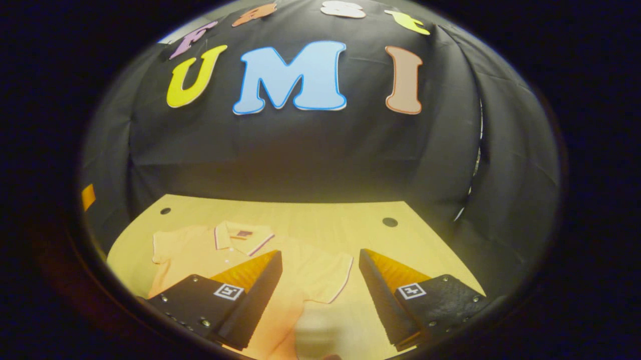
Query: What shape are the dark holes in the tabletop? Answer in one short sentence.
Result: The holes are round.
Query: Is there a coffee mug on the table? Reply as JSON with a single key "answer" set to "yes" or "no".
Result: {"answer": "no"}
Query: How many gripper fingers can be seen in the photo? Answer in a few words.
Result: Two gripper fingers.
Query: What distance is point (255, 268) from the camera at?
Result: Somewhere near 10.1 centimeters.
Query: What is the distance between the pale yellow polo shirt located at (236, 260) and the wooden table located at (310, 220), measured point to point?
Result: It comes to 26.3 centimeters.
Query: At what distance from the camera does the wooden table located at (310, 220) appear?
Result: I'd say 48.5 centimeters.
